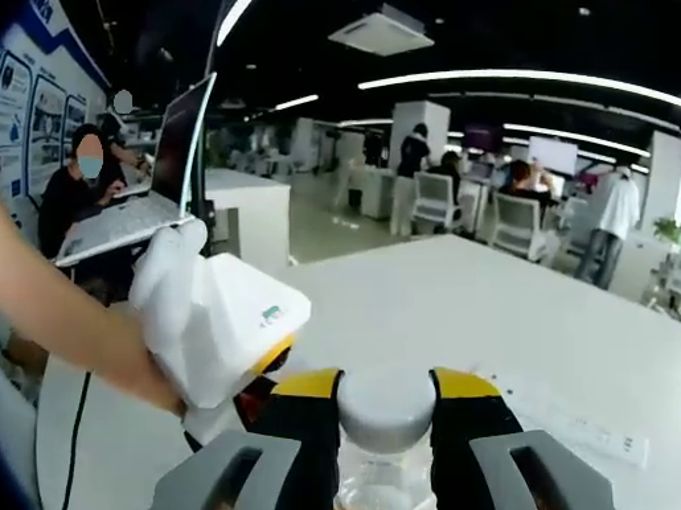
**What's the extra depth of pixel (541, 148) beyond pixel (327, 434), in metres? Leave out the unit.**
2.29

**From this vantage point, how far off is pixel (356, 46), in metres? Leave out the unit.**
2.81

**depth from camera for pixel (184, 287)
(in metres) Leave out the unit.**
0.09

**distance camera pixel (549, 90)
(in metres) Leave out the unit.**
3.18

